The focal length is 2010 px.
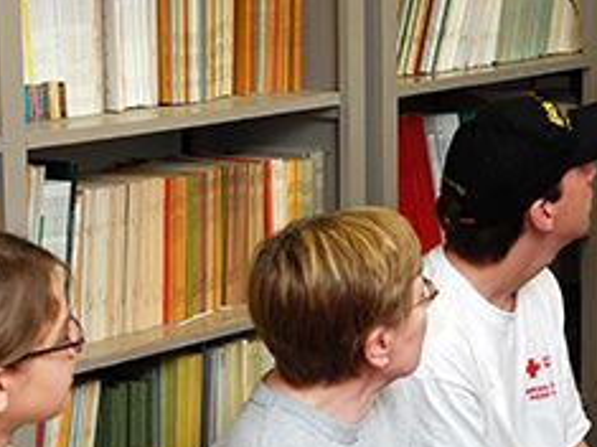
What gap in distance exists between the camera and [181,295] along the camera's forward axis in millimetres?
3433

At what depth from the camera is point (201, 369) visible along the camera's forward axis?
3.48 m

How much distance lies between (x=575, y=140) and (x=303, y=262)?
551 millimetres

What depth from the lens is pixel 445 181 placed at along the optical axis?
2.74 meters

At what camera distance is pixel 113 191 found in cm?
328

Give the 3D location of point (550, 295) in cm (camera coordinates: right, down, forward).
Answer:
(36, 10, 289)

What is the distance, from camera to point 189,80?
3.44m

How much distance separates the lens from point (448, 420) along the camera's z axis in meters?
2.58

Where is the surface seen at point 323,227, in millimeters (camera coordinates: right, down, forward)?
(31, 5, 2429)

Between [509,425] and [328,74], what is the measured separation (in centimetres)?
112

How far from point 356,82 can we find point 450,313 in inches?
40.8

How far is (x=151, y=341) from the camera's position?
3.32m

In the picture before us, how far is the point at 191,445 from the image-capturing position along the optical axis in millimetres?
3501

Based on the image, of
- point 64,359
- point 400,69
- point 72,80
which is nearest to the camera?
point 64,359

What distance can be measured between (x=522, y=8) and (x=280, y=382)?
1.90 metres

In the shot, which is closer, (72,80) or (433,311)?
(433,311)

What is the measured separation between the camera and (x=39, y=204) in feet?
10.3

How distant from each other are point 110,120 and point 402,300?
3.17ft

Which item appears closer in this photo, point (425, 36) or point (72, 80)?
point (72, 80)

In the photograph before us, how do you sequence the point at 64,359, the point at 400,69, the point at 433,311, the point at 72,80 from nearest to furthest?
the point at 64,359
the point at 433,311
the point at 72,80
the point at 400,69

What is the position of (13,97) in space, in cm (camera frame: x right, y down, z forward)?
(-42, -19, 301)

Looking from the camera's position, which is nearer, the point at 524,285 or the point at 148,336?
the point at 524,285

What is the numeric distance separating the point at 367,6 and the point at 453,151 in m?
0.95
